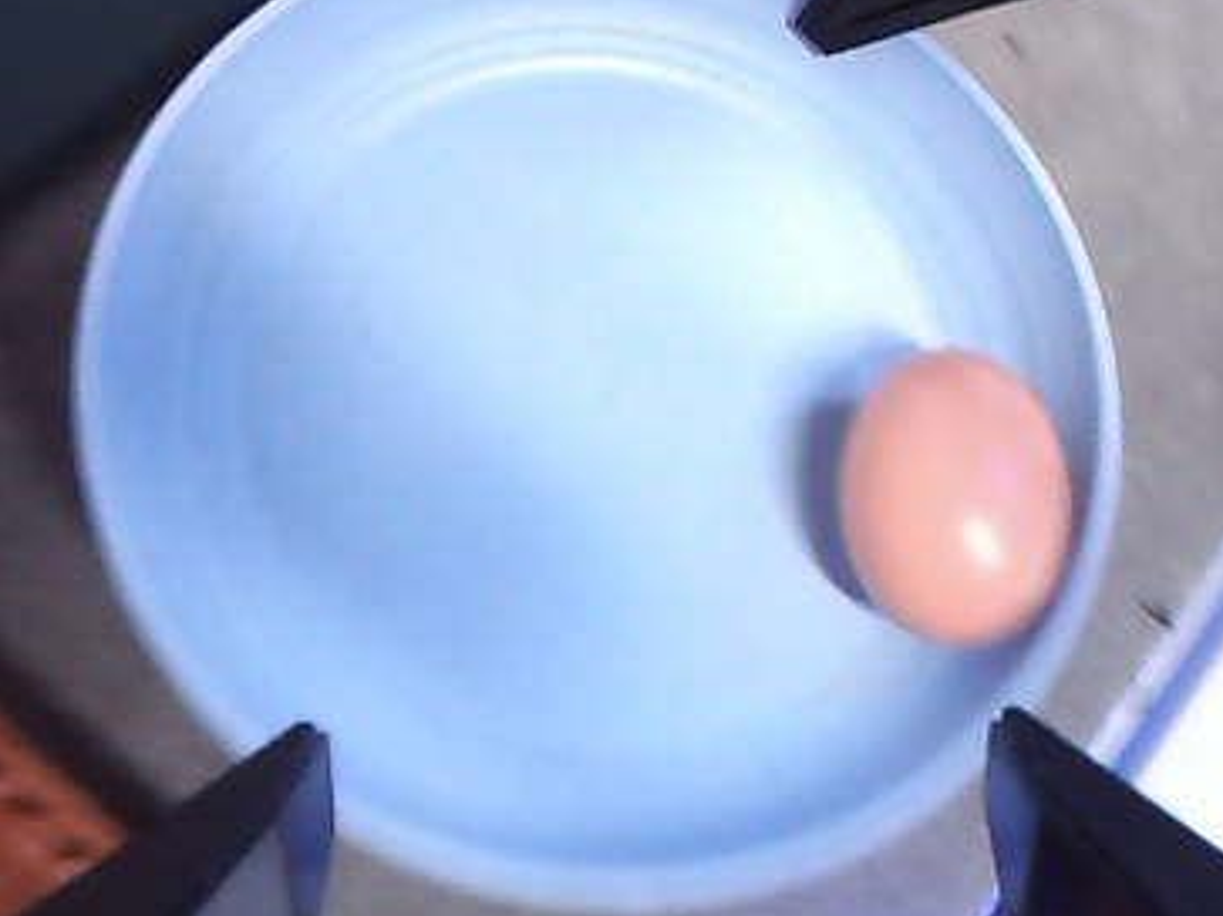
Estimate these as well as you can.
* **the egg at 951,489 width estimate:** 2.0 inches.
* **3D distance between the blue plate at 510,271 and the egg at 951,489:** 4.8 inches.
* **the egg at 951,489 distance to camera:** 12.7 inches.
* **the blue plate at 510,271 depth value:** 14.7 inches.
